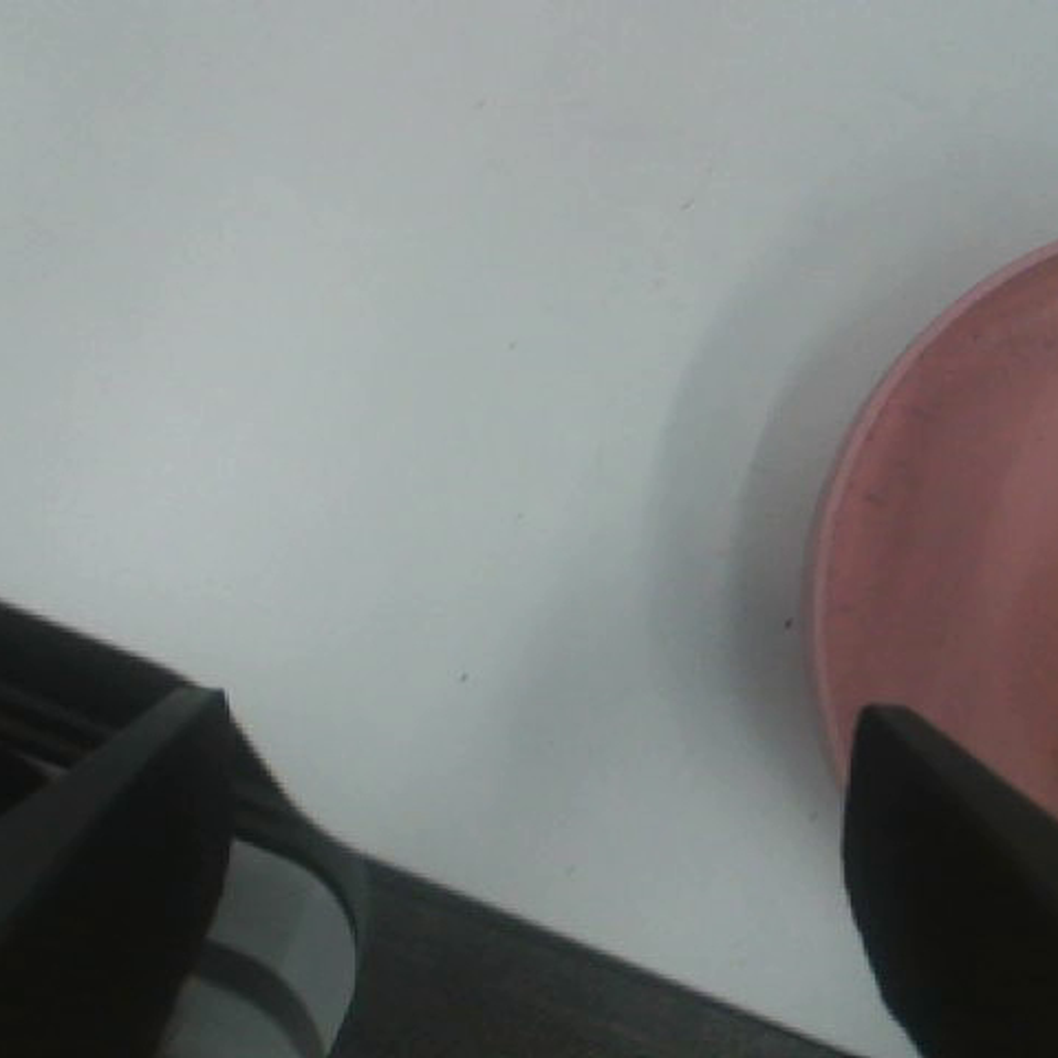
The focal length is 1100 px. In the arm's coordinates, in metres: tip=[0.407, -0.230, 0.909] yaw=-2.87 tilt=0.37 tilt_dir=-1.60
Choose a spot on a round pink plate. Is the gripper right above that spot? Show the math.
Round pink plate: at (951, 574)
Where the gripper would land: (467, 608)
Gap right in the image ≈ 0.116 m
Gap up in the image ≈ 0.009 m
Image right, in the arm's axes = (cos(yaw), sin(yaw)) = (cos(-2.87), sin(-2.87)) = (-0.963, -0.268)
Image up, in the arm's axes = (-sin(yaw), cos(yaw)) = (0.268, -0.963)
Move = gap right * image right + gap up * image up = 0.116 * (-0.963, -0.268) + 0.009 * (0.268, -0.963) = (-0.109, -0.040) m
Goal = tip + move = (0.407, -0.230) + (-0.109, -0.040) = (0.298, -0.270) m
Distance to move = sqrt((-0.109)^2 + (-0.040)^2) = 0.116 m
Lined up (within 0.02 m)? 0.116 >= 0.02, so no
